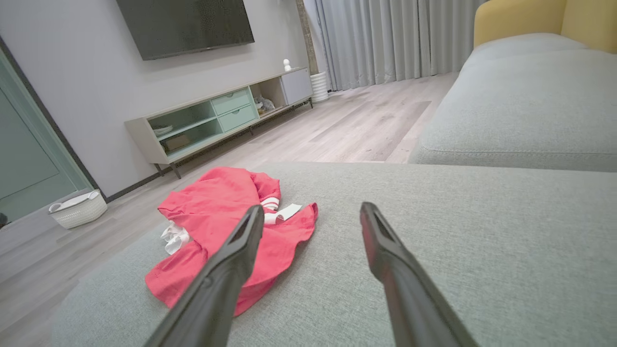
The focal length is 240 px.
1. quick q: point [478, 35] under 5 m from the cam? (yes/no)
yes
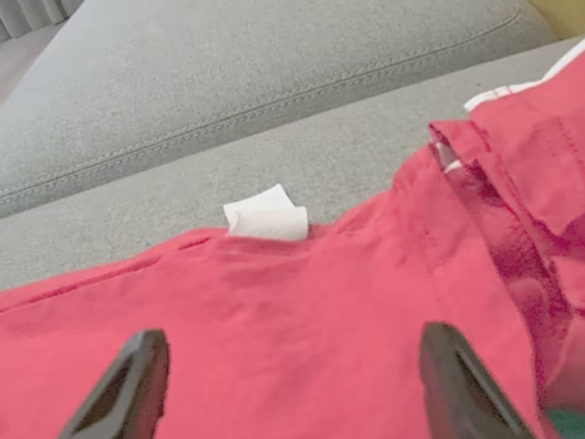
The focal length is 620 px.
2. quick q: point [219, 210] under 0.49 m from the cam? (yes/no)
yes
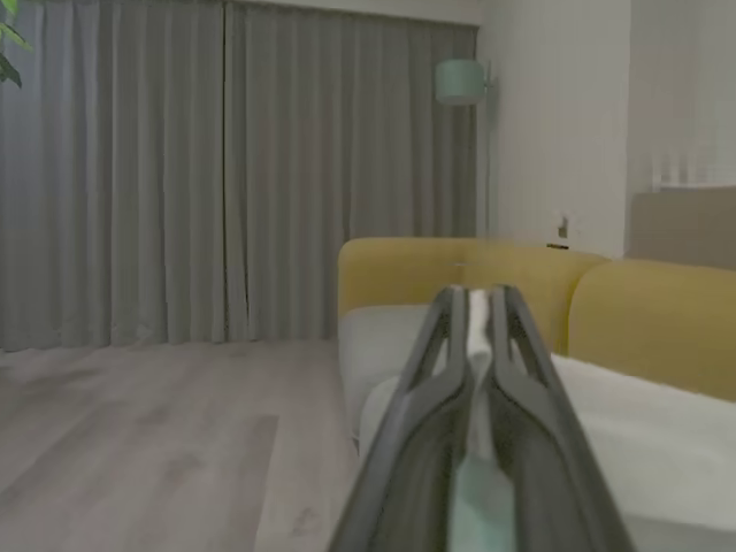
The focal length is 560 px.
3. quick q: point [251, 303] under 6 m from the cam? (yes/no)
yes
